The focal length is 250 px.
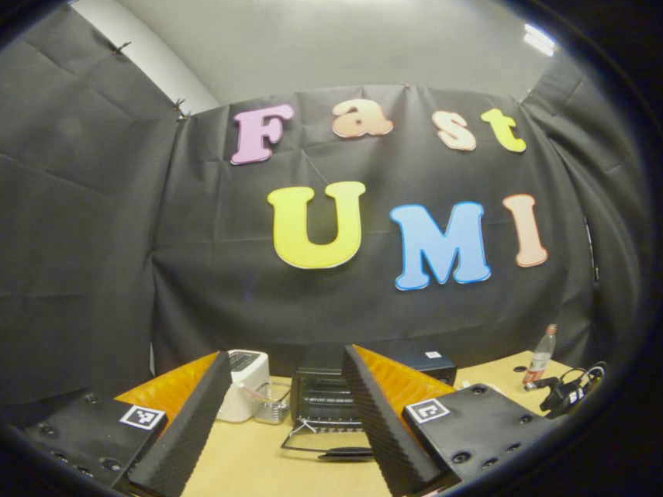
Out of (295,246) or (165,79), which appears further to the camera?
(165,79)

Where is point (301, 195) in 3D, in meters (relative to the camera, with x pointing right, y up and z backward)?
(-0.107, 0.223, -0.886)

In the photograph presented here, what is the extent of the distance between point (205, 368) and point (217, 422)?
1.811ft

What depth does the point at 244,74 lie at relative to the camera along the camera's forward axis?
6.899 feet

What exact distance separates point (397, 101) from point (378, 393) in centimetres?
136.4

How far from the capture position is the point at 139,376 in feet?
1.858

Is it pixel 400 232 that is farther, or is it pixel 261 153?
pixel 261 153

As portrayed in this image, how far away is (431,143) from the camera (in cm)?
93.5

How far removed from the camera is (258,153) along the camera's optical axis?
1001mm

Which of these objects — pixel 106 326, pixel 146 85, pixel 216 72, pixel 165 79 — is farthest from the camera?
pixel 216 72

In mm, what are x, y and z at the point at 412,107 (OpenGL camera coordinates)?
(452, 781, -1017)

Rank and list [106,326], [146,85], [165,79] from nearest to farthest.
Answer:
[106,326]
[146,85]
[165,79]

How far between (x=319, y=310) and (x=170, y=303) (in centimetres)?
55.5

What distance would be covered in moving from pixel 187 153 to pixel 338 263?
0.956 m

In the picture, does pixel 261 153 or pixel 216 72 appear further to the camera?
pixel 216 72

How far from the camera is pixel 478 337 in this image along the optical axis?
71.3cm

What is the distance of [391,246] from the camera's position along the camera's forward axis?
2.659ft

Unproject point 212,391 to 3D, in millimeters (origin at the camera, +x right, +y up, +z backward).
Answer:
(-54, -83, -94)

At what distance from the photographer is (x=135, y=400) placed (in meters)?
0.060

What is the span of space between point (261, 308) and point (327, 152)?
2.423 ft

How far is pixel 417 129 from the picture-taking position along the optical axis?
3.167ft

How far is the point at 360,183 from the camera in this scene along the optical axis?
2.927 ft

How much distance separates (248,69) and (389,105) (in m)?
2.172
